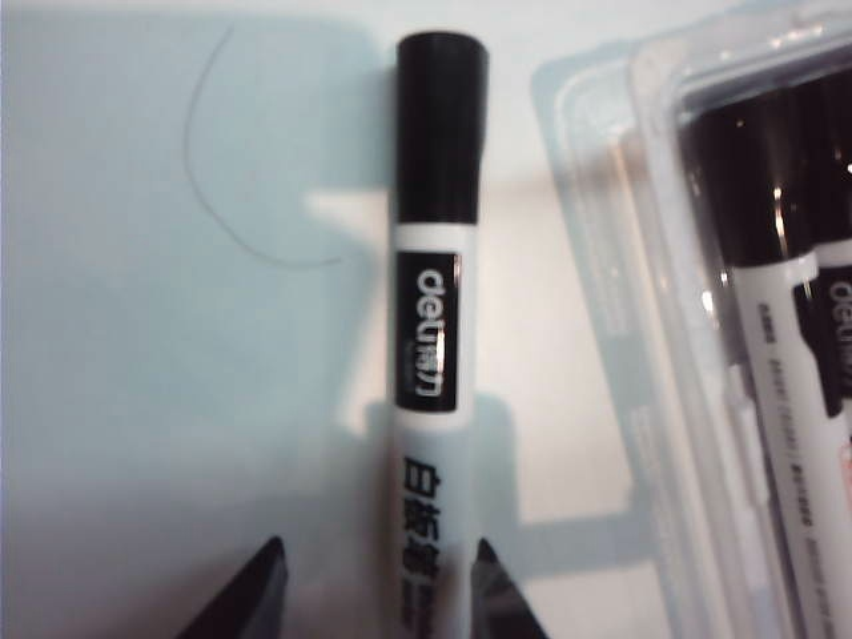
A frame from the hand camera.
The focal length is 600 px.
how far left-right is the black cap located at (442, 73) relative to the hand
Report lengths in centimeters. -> Right 1.0 cm
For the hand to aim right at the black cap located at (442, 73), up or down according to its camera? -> Up
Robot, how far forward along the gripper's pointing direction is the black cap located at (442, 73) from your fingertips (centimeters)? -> Approx. 4.1 cm
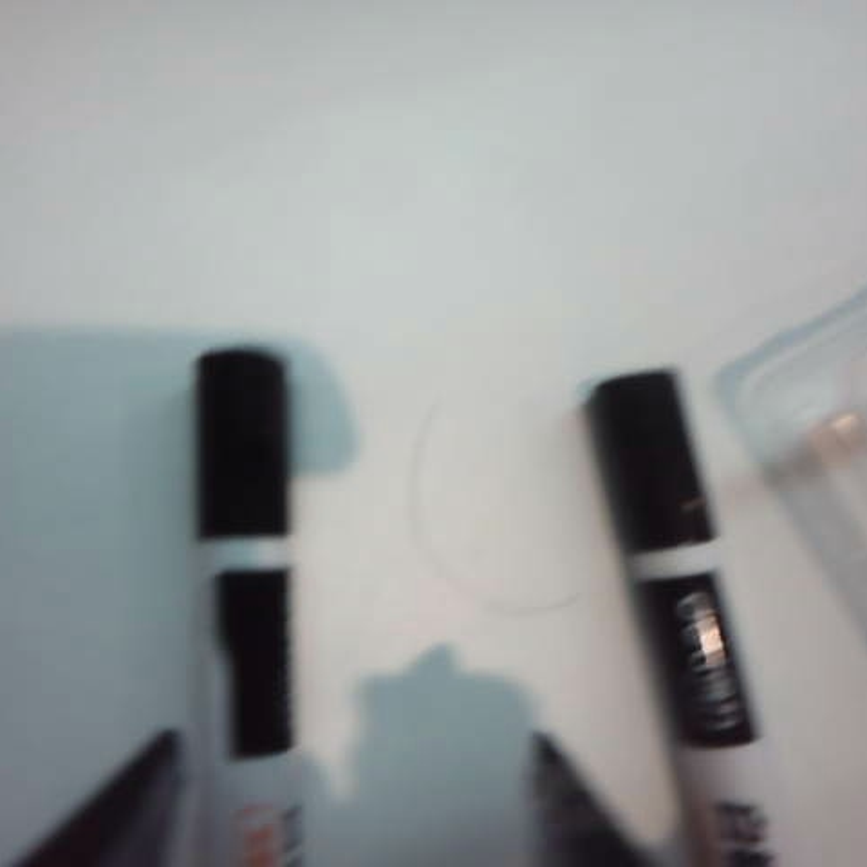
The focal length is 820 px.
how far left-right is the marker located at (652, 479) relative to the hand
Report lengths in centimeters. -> Right 4.6 cm
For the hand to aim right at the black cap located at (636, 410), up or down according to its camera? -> Up
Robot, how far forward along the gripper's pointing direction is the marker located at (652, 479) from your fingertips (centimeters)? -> Approx. 5.3 cm
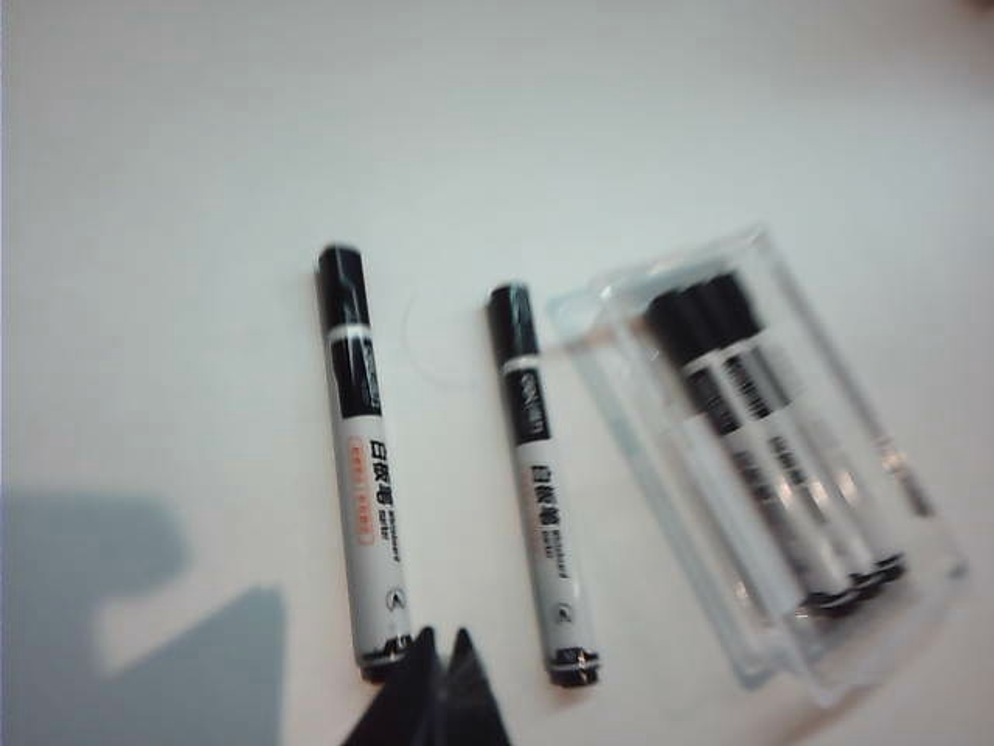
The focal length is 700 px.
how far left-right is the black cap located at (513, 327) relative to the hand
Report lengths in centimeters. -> Right 0.9 cm
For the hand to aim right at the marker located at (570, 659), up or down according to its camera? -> Down
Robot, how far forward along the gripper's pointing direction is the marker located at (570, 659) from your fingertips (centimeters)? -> Approx. 8.8 cm
